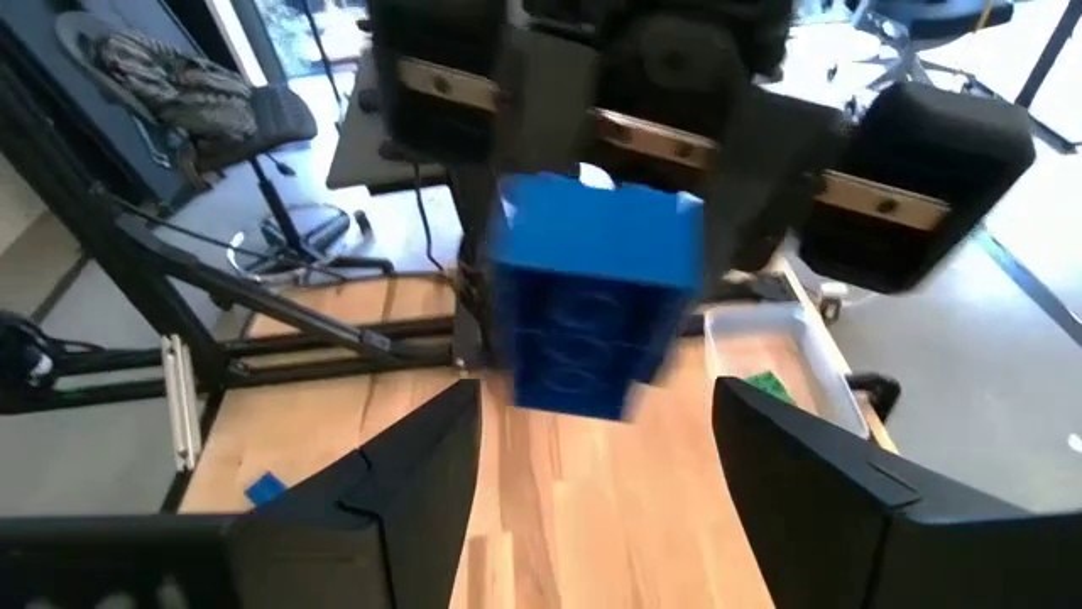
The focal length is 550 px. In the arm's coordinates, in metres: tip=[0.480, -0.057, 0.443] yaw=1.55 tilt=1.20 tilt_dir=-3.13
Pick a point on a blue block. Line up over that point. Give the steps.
Blue block: pixel (595, 247)
Where the gripper would land: (604, 398)
Gap right in the picture: about -0.001 m
Gap up in the picture: about 0.009 m
Picture right, in the arm's axes = (cos(yaw), sin(yaw)) = (cos(1.55), sin(1.55)) = (0.021, 1.000)
Picture up, in the arm's axes = (-sin(yaw), cos(yaw)) = (-1.000, 0.021)
Move = gap right * picture right + gap up * picture up = -0.001 * (0.021, 1.000) + 0.009 * (-1.000, 0.021) = (-0.009, -0.001) m
New position = tip + move = (0.480, -0.057) + (-0.009, -0.001) = (0.471, -0.058) m
Distance to move = sqrt((-0.009)^2 + (-0.001)^2) = 0.009 m
Lined up already (within 0.02 m)? 0.009 < 0.02, so yes
